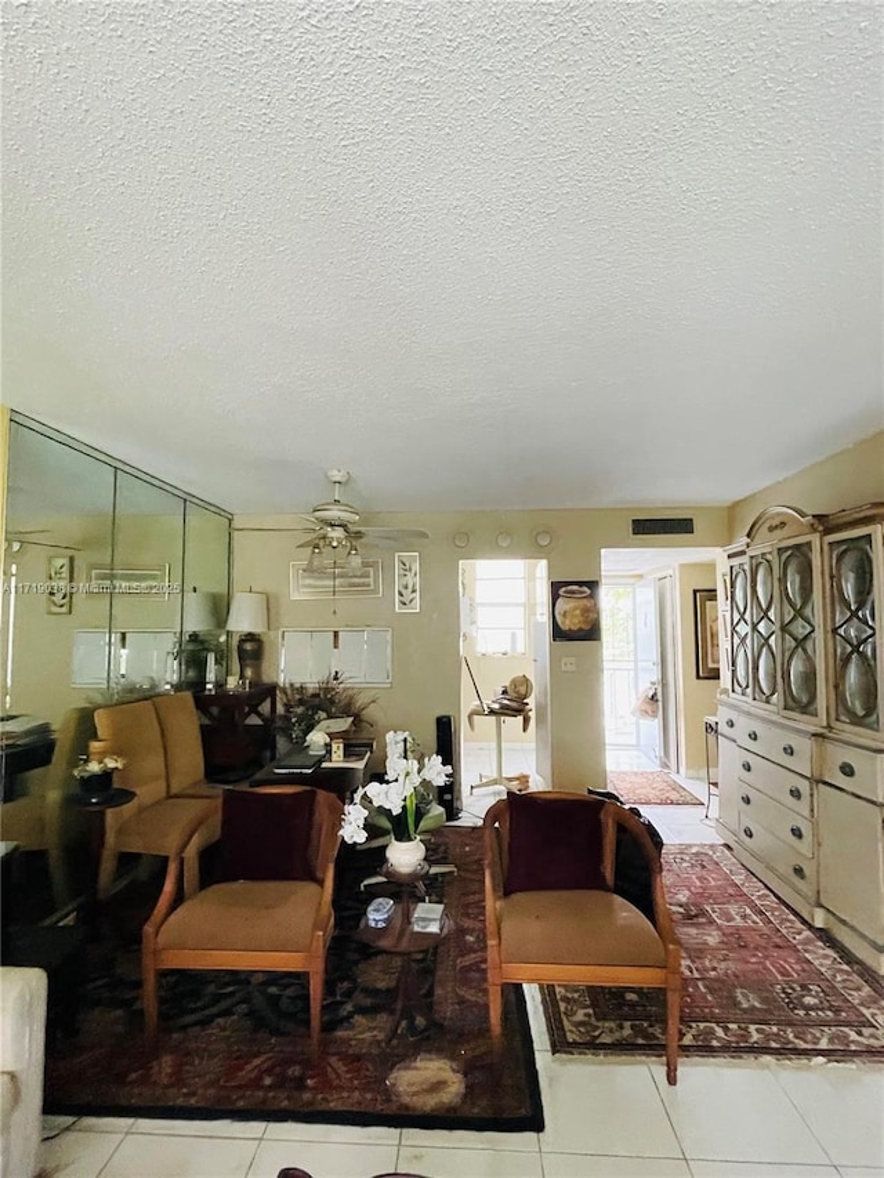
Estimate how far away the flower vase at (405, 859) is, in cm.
235.0
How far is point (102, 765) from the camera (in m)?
2.852
